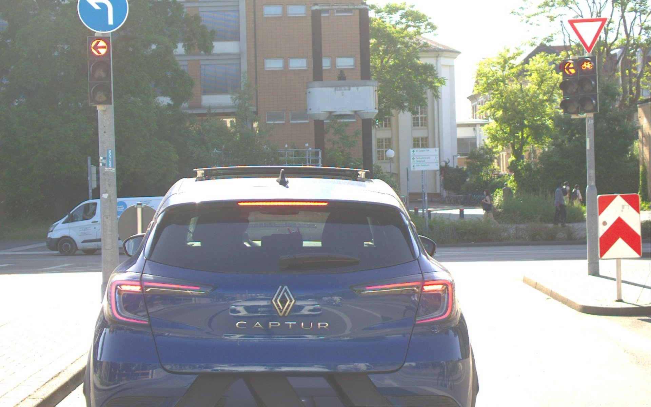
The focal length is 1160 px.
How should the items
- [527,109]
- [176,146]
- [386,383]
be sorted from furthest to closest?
[527,109], [176,146], [386,383]

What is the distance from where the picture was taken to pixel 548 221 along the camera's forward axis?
40.2 m

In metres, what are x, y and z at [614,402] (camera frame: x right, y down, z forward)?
(2.06, 1.43, 8.24)

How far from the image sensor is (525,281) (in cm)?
1777

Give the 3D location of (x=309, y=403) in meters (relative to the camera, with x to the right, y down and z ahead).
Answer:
(-0.06, 0.85, 4.90)

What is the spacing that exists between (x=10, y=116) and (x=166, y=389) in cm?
4707

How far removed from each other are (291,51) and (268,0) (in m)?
3.76

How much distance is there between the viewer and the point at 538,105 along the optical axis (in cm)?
7576

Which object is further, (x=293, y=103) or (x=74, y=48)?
(x=293, y=103)

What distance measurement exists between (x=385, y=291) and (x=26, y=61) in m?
48.5

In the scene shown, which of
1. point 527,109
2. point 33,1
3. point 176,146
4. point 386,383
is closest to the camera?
point 386,383

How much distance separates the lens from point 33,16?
5052 cm

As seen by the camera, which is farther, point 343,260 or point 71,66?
point 71,66

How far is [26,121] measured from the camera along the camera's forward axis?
1987 inches

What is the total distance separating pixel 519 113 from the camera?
7604cm

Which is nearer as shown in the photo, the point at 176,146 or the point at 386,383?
the point at 386,383

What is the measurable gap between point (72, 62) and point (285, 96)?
1163 inches

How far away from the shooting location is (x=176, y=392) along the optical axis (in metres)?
4.83

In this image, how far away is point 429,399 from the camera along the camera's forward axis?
193 inches

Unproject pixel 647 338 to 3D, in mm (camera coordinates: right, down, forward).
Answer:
(3205, 1370, 11499)

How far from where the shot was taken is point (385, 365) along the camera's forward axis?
489 centimetres

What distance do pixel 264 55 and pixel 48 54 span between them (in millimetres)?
30074

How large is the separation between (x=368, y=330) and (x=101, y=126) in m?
47.8
